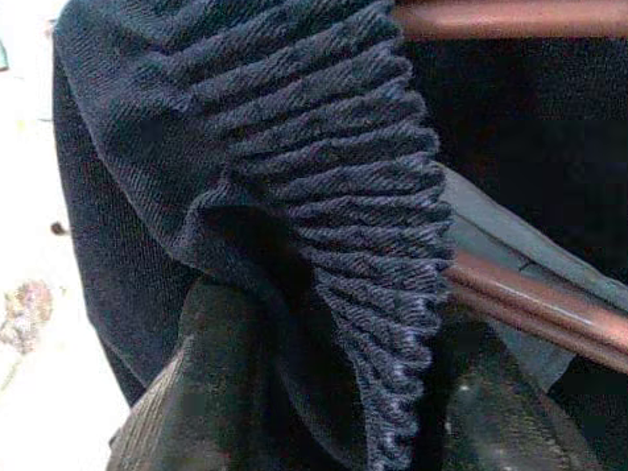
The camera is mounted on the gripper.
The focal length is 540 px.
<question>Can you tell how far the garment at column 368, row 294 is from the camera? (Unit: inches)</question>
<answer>Approximately 2.7 in.</answer>
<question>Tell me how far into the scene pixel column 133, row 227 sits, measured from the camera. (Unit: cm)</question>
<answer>Approximately 9.4 cm.</answer>
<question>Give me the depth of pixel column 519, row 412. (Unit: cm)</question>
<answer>Approximately 6.0 cm.</answer>
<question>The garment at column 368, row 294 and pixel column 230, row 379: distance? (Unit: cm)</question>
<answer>Approximately 2.0 cm.</answer>
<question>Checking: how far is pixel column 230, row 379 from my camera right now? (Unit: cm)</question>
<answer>Approximately 6.3 cm.</answer>
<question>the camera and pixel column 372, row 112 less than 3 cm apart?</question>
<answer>No.</answer>
